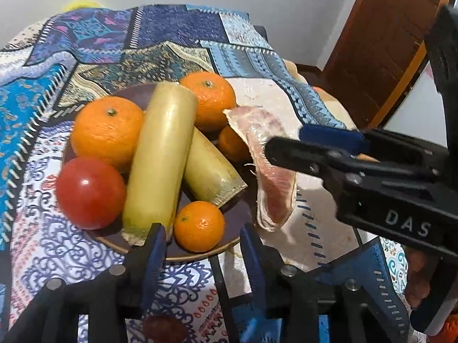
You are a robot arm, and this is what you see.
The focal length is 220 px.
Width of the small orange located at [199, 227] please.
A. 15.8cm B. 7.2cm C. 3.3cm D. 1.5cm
C
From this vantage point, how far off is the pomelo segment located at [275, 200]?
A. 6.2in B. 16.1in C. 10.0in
A
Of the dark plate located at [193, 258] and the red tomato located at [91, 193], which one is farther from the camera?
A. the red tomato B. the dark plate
B
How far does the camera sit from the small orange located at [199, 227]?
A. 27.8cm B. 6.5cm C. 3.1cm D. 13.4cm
D
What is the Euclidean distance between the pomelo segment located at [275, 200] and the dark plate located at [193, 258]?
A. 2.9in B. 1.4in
A
